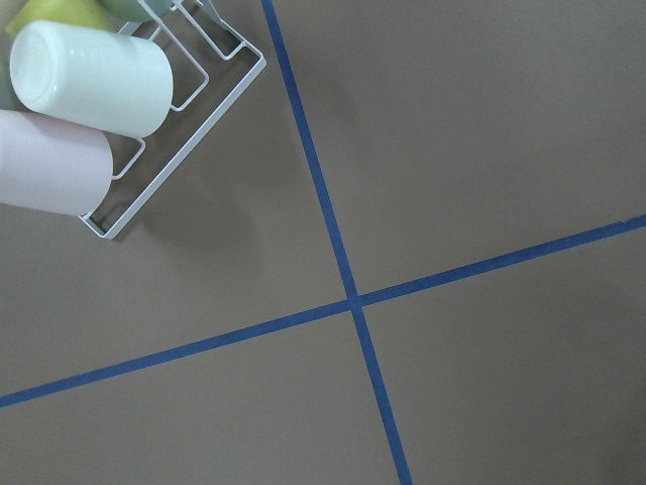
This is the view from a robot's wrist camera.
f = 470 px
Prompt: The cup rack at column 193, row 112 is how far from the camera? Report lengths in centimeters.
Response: Approximately 44.5 cm.

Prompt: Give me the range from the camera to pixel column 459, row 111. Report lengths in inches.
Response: Approximately 16.4 in.

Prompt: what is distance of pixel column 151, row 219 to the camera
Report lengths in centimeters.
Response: Approximately 44.2 cm.

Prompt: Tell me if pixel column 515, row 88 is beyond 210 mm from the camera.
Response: Yes.

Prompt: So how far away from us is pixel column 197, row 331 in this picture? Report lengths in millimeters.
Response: Approximately 426 mm.

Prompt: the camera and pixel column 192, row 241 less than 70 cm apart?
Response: Yes.

